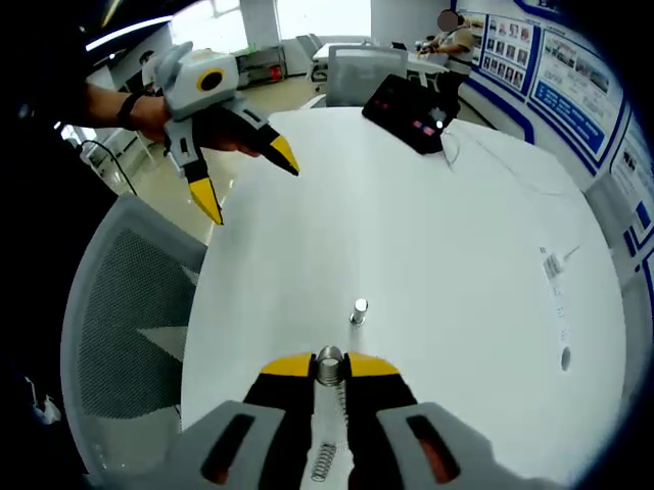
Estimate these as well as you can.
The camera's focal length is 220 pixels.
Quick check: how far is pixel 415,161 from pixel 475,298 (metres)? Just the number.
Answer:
0.277
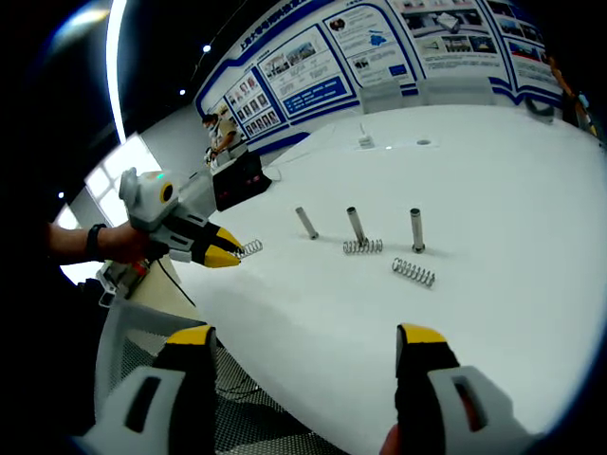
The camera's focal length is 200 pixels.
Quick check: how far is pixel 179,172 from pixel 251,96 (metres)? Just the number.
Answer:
2.326
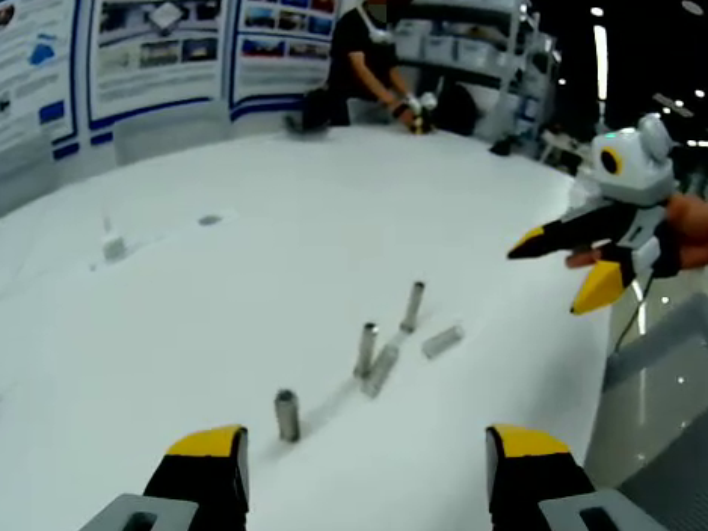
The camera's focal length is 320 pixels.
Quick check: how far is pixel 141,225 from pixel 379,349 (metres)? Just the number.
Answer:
0.452
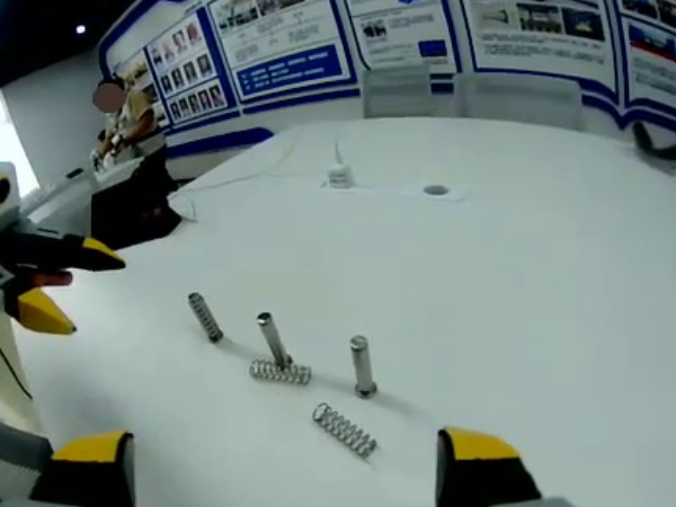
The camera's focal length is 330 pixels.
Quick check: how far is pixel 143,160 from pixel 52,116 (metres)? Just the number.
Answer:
2.652
